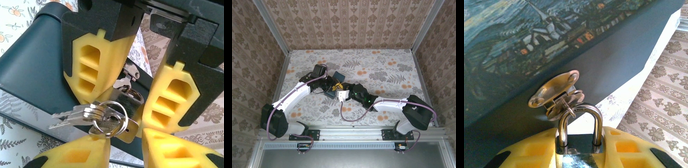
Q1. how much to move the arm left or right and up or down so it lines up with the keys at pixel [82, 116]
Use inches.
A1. Left: 0.9in, then up: 0.7in

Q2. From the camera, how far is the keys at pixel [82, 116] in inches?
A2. 3.3in

